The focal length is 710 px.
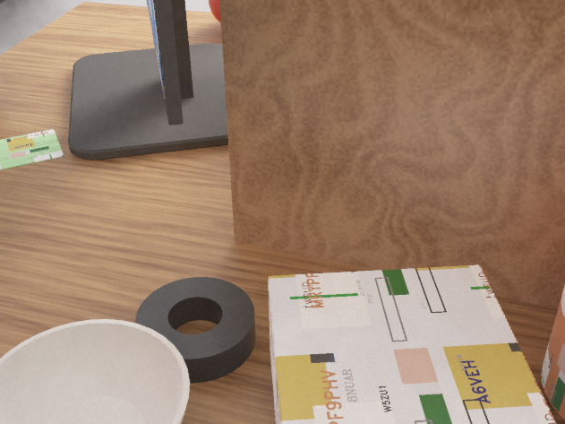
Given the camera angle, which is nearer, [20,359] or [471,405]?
[471,405]

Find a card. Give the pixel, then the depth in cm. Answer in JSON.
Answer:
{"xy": [6, 153], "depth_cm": 61.1}

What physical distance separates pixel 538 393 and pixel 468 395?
30 mm

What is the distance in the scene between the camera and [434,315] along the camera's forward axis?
353mm

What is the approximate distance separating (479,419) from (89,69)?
0.569 meters

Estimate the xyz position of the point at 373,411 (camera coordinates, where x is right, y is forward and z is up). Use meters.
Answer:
(0.039, 0.305, -0.085)

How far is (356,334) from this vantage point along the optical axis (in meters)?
0.343

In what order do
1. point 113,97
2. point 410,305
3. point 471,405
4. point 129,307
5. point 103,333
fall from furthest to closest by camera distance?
point 113,97
point 129,307
point 103,333
point 410,305
point 471,405

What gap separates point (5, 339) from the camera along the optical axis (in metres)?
0.427

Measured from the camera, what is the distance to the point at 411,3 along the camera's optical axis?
1.222ft

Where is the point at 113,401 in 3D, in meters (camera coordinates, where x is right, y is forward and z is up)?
(-0.091, 0.382, -0.102)

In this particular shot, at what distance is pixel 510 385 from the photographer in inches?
12.44

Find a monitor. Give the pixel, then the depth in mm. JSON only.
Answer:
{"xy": [134, 97], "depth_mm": 679}

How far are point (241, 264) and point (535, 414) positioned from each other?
23.0 centimetres

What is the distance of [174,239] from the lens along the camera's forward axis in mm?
508

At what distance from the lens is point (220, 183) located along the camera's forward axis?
0.569 m

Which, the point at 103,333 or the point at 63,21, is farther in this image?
the point at 63,21

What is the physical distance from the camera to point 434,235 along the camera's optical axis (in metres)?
0.446

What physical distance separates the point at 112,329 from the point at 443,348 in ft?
0.575
